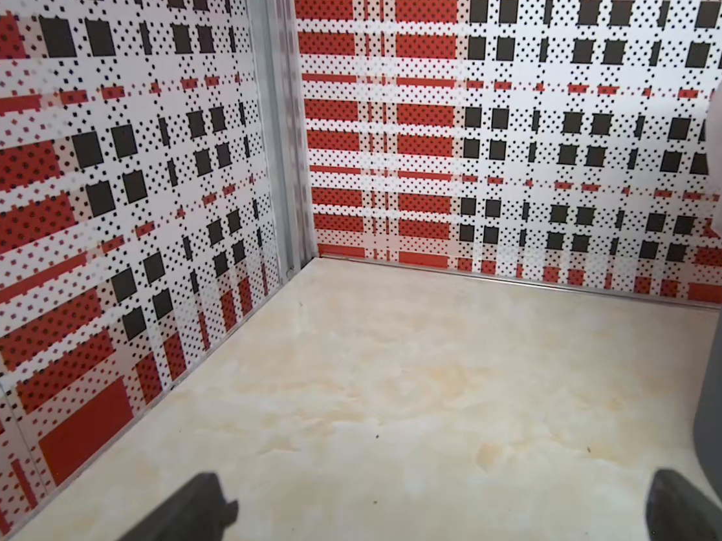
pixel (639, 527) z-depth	24 cm.
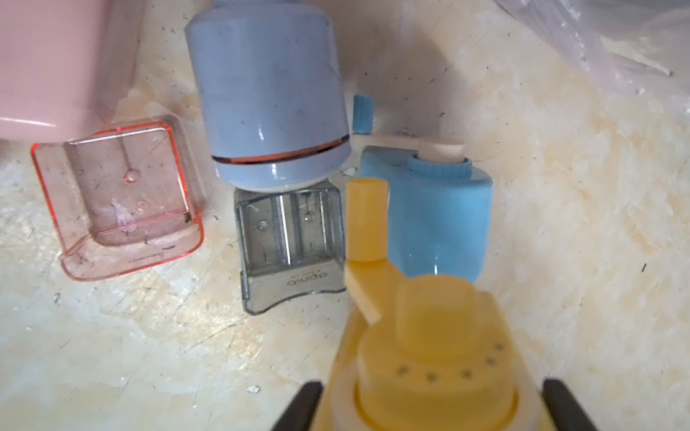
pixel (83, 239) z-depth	23 cm.
